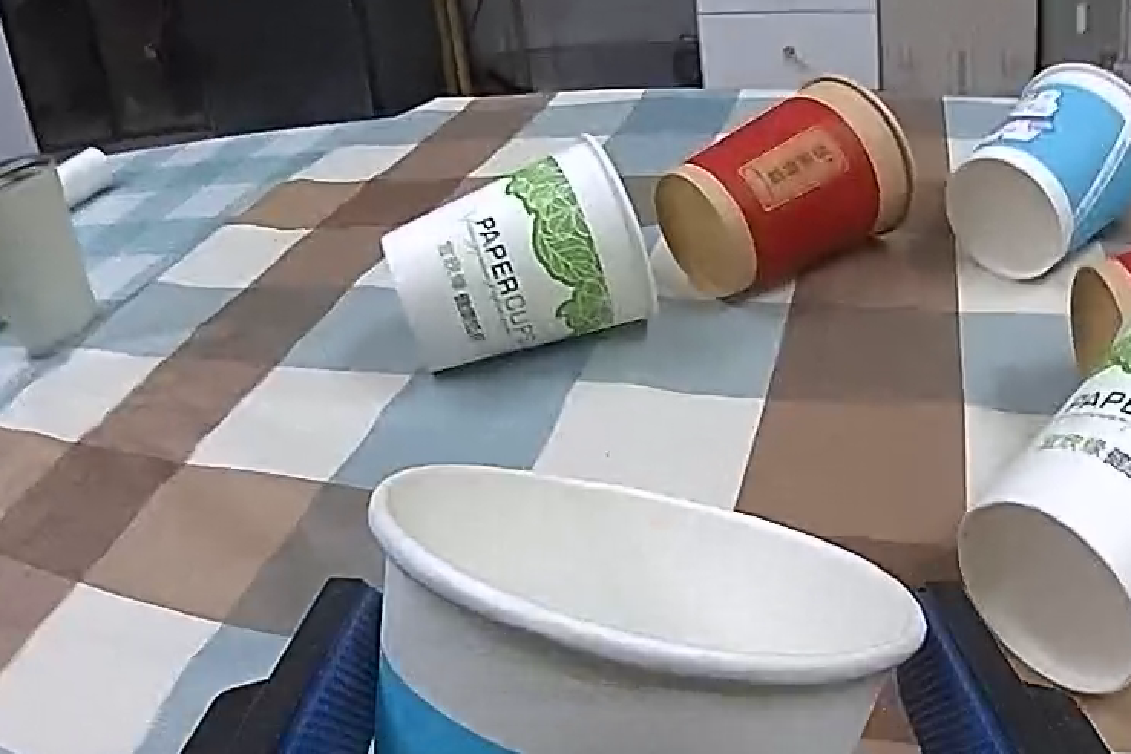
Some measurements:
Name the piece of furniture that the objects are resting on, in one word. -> Table
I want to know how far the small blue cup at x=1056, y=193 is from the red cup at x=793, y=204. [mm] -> 113
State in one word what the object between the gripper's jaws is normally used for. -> Drinking
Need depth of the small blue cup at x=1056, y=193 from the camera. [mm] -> 363
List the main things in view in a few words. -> Paper cups, checkered tablecloth, gripper jaws, drawers
